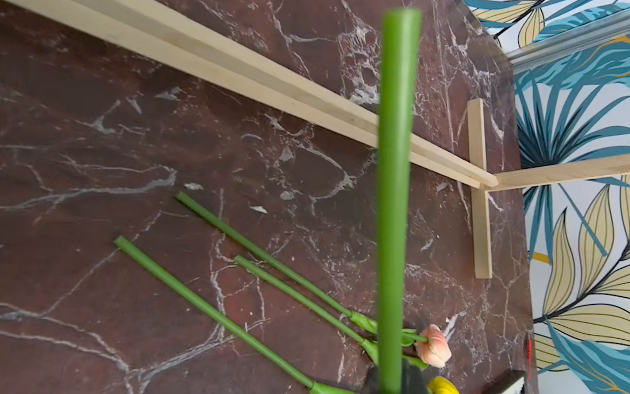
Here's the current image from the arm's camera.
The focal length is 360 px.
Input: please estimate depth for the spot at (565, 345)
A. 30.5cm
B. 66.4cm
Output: B. 66.4cm
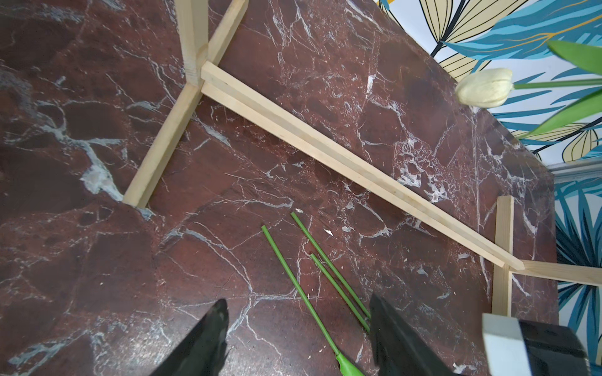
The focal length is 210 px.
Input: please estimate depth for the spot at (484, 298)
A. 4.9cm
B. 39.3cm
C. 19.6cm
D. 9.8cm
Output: B. 39.3cm
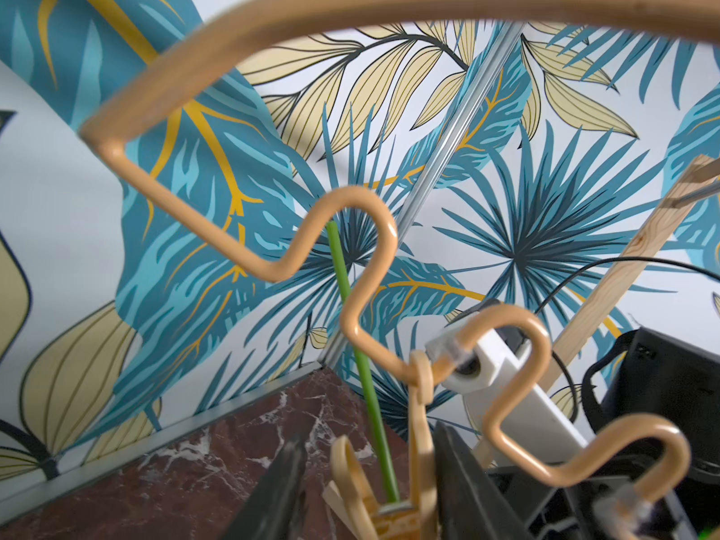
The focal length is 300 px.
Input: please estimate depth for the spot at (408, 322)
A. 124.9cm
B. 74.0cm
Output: B. 74.0cm
